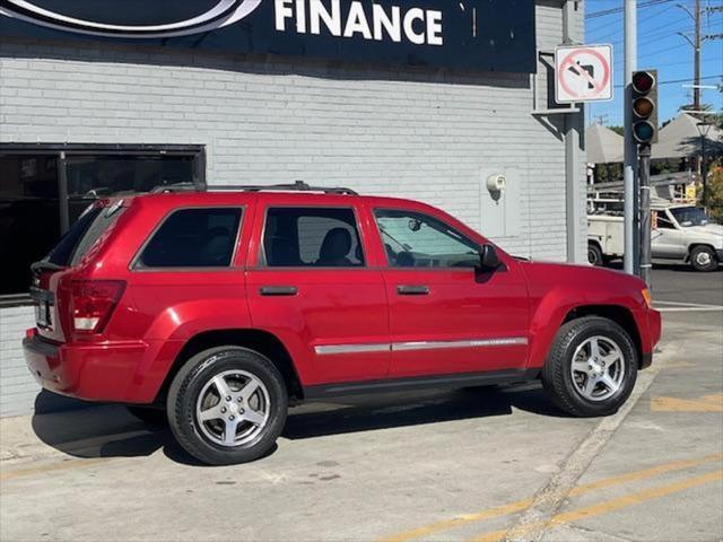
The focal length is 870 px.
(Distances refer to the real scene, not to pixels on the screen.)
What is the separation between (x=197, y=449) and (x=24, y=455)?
166cm

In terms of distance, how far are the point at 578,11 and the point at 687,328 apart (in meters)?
4.94

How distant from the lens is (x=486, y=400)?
8148mm

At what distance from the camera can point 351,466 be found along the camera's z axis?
6066mm

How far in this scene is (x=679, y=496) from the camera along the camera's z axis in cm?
534

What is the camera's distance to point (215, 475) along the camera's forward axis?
5.89 m

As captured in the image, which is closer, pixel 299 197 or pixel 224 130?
pixel 299 197

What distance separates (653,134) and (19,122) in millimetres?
6906

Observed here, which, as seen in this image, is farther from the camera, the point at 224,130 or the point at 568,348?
the point at 224,130

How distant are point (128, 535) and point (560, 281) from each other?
3.91 metres

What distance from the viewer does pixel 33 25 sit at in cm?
768

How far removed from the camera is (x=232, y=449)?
6.04 metres

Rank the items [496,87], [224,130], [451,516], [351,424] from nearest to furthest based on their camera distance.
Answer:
[451,516]
[351,424]
[224,130]
[496,87]

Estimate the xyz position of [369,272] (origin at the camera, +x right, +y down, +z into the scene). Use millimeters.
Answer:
(62, 12, 6414)

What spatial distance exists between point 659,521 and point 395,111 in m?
6.17

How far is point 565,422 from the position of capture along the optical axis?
7.17 m

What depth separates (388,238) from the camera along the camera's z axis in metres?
6.71

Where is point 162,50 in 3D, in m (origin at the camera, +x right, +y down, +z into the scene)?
(-1.94, -2.14, 8.49)

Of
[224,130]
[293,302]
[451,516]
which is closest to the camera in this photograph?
[451,516]

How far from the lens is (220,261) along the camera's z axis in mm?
6062

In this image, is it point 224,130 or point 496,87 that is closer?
point 224,130

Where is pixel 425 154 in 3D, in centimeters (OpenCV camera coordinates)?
(74, -136, 1021)

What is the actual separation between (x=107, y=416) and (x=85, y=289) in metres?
2.63
